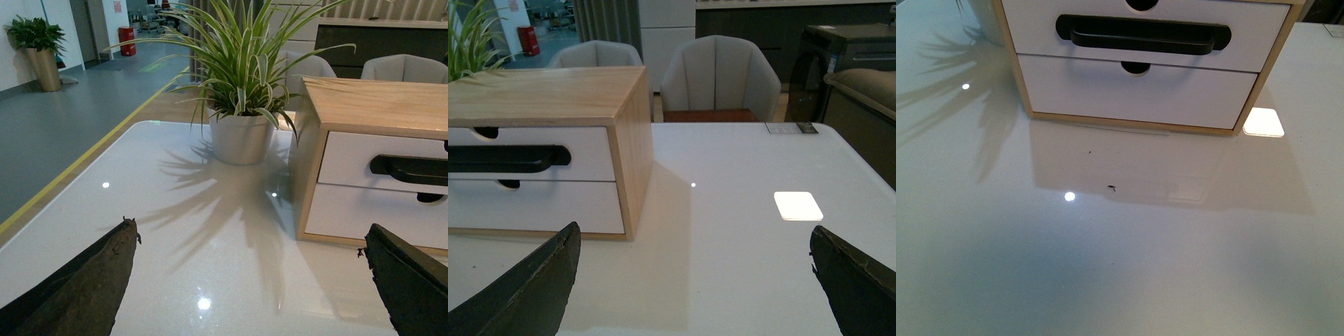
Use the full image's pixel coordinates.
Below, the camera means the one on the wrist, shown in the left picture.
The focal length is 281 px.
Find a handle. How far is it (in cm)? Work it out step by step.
Position in the image: (410, 168)
Endpoints: (408, 182), (410, 157)
Apparent span = √((410 - 408)² + (182 - 157)²) = 25 px
Real span ≈ 3.4 cm
Depth = focal length · real span / apparent span = 281 · 3.4 / 25 = 38.2 cm
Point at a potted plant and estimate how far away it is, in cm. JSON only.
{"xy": [241, 133], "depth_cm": 61.8}
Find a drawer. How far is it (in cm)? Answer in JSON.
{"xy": [349, 157], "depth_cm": 37.5}
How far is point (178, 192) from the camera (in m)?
0.586
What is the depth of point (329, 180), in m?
0.397
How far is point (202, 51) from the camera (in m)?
0.560
